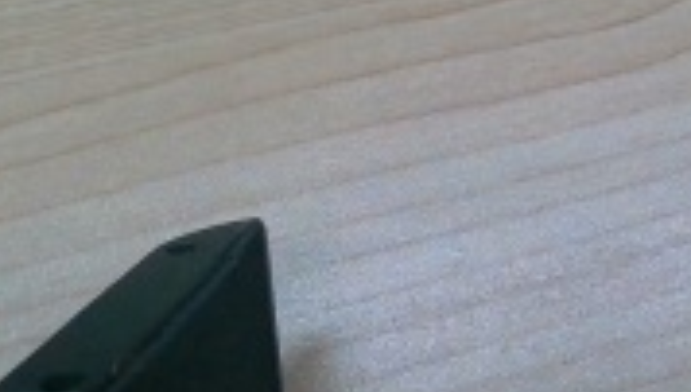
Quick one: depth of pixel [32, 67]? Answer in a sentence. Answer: The camera sees pixel [32, 67] at a depth of 13.8 centimeters.
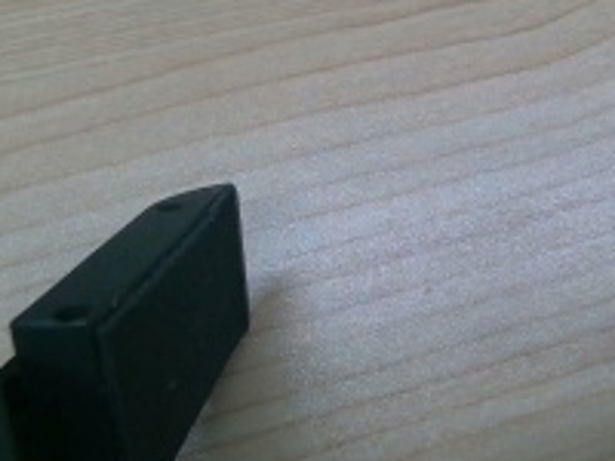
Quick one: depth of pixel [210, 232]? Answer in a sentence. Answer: The camera sees pixel [210, 232] at a depth of 8.3 centimeters.
